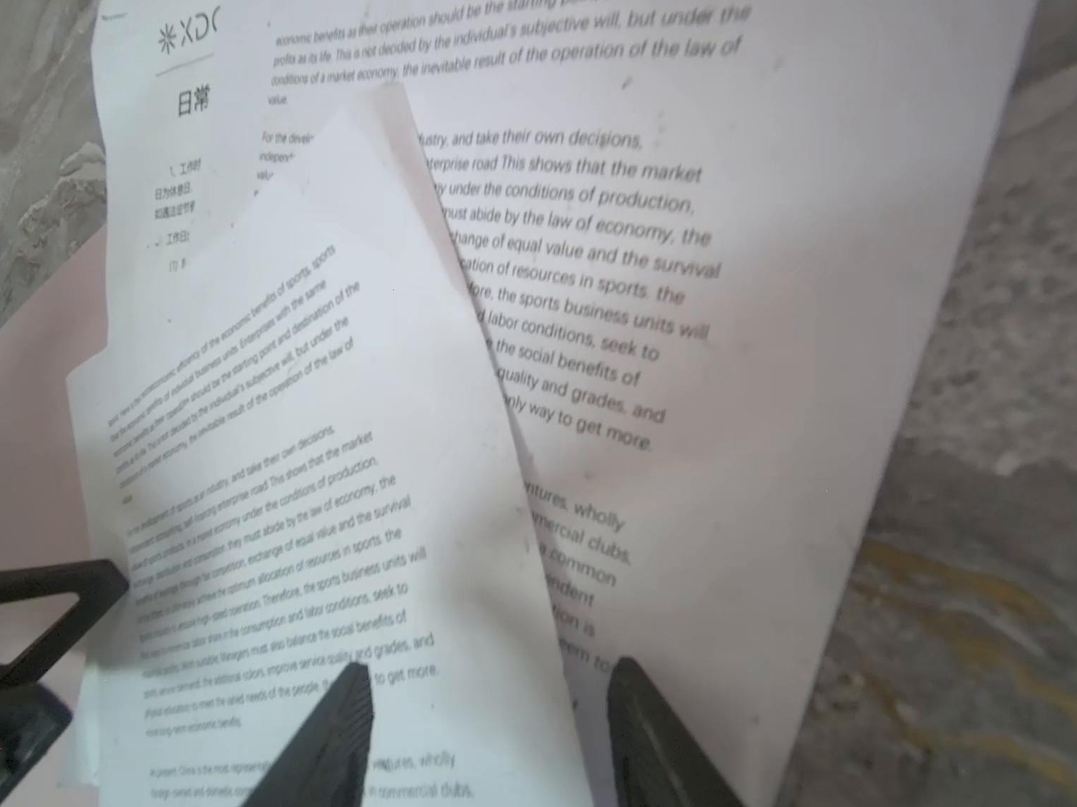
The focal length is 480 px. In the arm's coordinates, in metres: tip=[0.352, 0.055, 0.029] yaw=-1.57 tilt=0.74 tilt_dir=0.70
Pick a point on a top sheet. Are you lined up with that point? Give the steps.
Top sheet: pixel (281, 441)
Where the gripper would land, going straight down: (518, 657)
Error right in the picture ≈ -0.080 m
Error up in the picture ≈ 0.048 m
Picture right, in the arm's axes = (cos(yaw), sin(yaw)) = (cos(-1.57), sin(-1.57)) = (0.001, -1.000)
Picture up, in the arm's axes = (-sin(yaw), cos(yaw)) = (1.000, 0.001)
Move = error right × picture right + error up × picture up = -0.080 × (0.001, -1.000) + 0.048 × (1.000, 0.001) = (0.048, 0.080) m
Goal = tip + move = (0.352, 0.055) + (0.048, 0.080) = (0.400, 0.135) m
Length of the move = √(0.048² + 0.080²) = 0.093 m
Lined up (within 0.02 m)? 0.093 ≥ 0.02, so no
